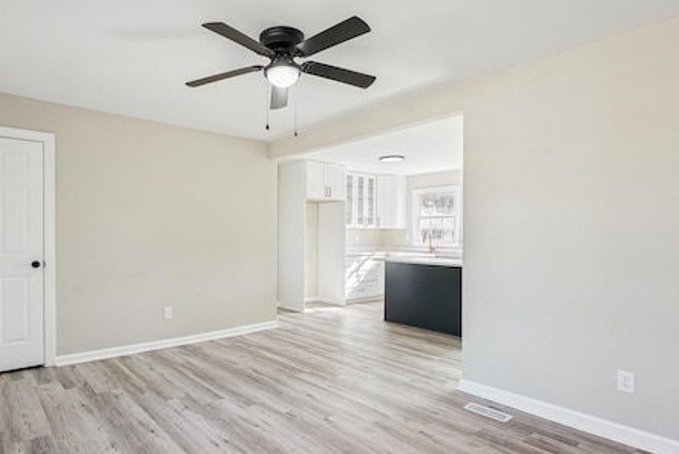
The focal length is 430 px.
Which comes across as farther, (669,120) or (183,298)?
(183,298)

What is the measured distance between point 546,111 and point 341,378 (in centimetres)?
257

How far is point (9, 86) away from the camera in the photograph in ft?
10.7

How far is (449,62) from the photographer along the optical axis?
3.07m

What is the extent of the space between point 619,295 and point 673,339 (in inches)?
12.8

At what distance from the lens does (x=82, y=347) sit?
3853 mm

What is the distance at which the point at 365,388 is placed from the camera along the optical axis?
11.3 feet

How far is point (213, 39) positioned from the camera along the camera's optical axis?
253 cm

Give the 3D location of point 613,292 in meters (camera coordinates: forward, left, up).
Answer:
(2.80, -1.64, -0.39)

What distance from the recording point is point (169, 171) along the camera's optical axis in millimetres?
4483

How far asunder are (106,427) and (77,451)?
30 cm

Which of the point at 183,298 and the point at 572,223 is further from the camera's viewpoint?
the point at 183,298

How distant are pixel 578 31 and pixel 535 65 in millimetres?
407

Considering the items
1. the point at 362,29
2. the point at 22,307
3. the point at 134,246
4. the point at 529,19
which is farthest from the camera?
the point at 134,246

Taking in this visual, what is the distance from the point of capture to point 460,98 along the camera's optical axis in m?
3.51

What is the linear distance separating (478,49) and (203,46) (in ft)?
5.90

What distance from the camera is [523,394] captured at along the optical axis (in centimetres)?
317

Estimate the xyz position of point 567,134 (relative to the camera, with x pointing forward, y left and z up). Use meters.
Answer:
(2.97, -1.47, 0.61)

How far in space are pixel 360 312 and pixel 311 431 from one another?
4.01 m

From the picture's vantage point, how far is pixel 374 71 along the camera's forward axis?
3.18 metres

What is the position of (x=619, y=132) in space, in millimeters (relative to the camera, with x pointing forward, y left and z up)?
(2767, -1669, 574)

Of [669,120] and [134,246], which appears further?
[134,246]

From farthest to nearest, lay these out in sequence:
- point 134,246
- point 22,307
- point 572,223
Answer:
point 134,246 > point 22,307 > point 572,223
